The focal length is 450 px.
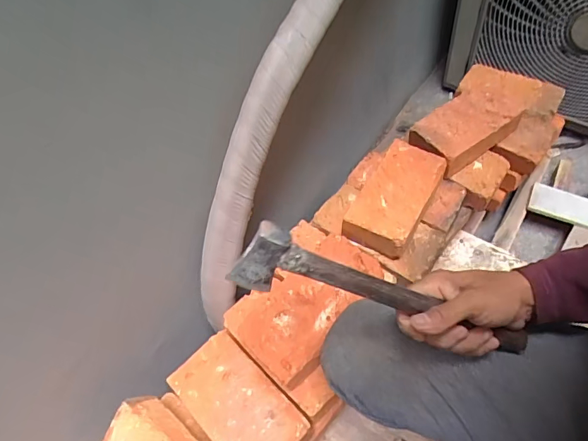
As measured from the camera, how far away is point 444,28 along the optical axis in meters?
1.300

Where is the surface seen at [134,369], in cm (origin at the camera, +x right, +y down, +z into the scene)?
(-23.1, 21.7, 67.1)

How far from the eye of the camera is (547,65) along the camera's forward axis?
1052mm

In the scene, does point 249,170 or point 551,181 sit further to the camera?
point 551,181

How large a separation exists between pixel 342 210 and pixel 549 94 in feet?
1.746

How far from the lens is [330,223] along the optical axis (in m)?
0.719

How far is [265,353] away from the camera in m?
0.558

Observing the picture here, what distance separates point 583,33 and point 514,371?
79.9cm

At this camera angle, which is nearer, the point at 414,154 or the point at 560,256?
the point at 560,256

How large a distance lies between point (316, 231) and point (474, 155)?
31.7cm

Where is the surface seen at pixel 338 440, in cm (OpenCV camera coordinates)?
(6.9, 33.7, 68.1)

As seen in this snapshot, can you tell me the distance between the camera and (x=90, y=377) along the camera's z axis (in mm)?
646

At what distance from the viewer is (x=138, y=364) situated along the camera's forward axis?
67.4 cm

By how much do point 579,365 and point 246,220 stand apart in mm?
415

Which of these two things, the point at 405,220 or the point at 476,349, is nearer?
the point at 476,349

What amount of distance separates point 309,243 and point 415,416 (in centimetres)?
31.9

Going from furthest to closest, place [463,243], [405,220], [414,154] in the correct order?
[463,243] → [414,154] → [405,220]

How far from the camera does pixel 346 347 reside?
0.475 m

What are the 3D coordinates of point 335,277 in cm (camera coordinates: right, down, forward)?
(3.6, 4.9, 38.5)

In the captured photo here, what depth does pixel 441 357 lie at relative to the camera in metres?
0.434

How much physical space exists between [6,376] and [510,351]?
0.582 metres

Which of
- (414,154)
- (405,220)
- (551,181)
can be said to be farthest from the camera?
(551,181)

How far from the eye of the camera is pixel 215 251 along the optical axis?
619mm
